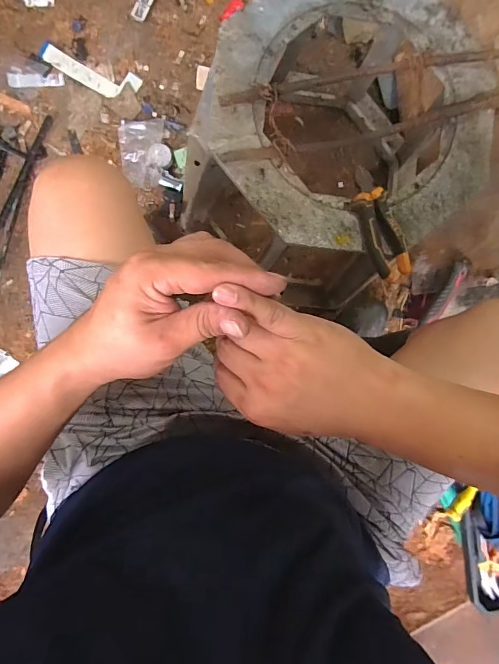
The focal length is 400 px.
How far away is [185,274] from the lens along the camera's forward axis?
225mm

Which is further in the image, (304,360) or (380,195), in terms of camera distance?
(380,195)

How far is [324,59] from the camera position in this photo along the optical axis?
0.920m

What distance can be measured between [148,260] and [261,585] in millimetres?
203

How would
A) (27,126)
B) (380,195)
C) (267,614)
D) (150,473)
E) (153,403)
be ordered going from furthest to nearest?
(27,126), (380,195), (153,403), (150,473), (267,614)

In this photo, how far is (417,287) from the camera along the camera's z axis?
92.5cm

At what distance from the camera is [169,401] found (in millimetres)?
424

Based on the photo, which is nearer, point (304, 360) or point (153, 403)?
point (304, 360)

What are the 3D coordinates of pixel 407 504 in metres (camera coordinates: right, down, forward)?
(0.166, 0.182, 0.432)

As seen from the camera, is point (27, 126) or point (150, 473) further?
point (27, 126)

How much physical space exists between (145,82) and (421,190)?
0.654 meters

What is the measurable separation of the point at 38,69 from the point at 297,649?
1.047m

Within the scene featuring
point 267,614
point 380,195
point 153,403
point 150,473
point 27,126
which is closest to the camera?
point 267,614

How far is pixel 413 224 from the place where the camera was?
21.99 inches

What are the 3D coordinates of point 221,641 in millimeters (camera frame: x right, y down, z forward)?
(-14, 155, 207)

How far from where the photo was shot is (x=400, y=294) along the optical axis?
0.937 m

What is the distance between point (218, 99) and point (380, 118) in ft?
1.732

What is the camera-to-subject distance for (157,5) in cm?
87.4

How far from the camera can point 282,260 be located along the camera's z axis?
2.997 ft

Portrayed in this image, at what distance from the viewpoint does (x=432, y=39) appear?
56.1cm

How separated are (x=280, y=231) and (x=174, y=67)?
599 mm

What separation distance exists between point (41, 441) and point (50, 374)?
0.057m

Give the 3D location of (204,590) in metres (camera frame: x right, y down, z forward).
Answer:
(-0.026, 0.148, 0.235)
